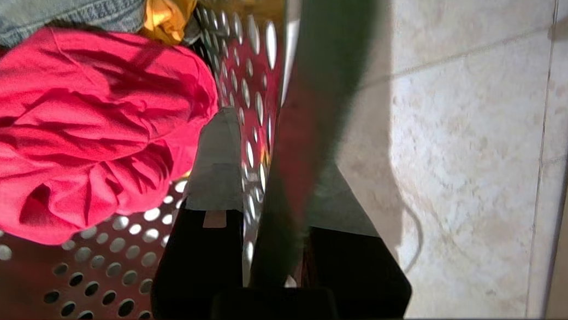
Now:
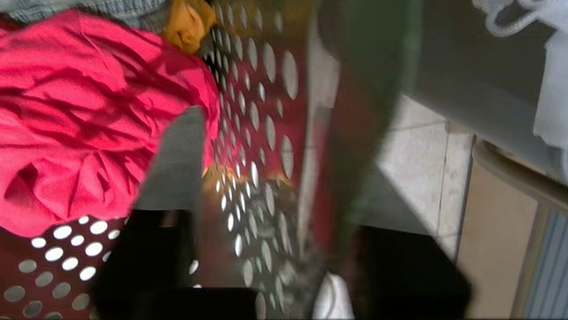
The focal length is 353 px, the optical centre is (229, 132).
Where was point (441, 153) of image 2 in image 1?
[543, 67]
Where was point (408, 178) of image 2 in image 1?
[504, 100]
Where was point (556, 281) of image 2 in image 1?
out of view
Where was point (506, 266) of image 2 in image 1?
out of view
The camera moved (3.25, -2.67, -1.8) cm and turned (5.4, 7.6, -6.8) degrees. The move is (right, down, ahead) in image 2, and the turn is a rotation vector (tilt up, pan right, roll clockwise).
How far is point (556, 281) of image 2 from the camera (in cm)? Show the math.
In image 1: out of view, so can't triangulate
Depth by eye ≈ 41.4 cm
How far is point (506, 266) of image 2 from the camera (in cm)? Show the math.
In image 1: out of view, so can't triangulate
Depth by eye ≈ 47.8 cm
